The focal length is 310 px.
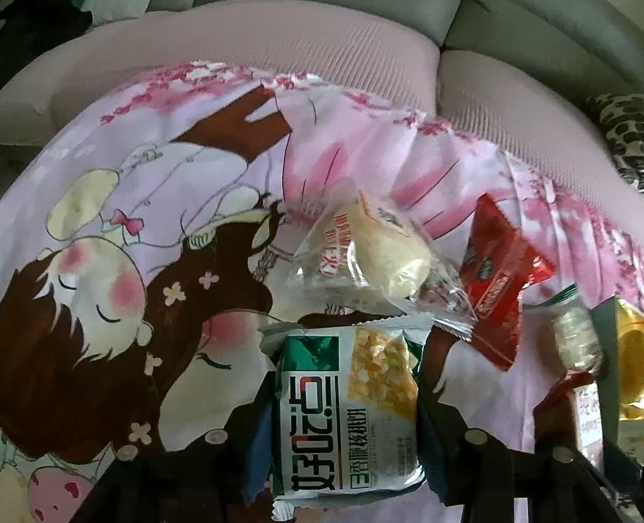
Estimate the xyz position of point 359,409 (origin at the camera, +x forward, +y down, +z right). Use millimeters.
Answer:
(91, 48, 12)

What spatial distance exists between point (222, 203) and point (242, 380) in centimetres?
10.5

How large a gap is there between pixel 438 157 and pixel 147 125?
0.826 feet

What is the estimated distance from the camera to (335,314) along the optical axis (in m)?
0.158

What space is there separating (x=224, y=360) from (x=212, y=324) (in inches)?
0.79

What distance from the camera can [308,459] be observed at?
82 millimetres

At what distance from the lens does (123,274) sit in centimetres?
15.0

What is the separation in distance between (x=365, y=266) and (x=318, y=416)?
56mm

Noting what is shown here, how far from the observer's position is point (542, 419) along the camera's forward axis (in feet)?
0.333

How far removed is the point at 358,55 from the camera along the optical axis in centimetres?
38.3

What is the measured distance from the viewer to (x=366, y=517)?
4.14 inches

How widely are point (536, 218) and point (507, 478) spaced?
0.819 feet

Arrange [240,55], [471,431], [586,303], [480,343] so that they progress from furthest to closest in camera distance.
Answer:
1. [240,55]
2. [586,303]
3. [480,343]
4. [471,431]

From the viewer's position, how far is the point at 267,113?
23.8cm

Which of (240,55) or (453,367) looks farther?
(240,55)

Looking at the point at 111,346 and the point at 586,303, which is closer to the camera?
the point at 111,346

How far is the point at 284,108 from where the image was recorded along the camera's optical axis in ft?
0.808

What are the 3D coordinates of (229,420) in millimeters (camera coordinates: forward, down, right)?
(81, 47, -29)

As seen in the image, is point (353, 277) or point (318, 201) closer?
point (353, 277)

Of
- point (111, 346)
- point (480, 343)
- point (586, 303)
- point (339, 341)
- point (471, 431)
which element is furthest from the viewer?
point (586, 303)

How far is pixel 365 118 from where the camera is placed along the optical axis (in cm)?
25.1

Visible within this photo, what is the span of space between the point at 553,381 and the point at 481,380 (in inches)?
2.51

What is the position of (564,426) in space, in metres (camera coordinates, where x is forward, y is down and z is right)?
(0.090, 0.070, 0.109)
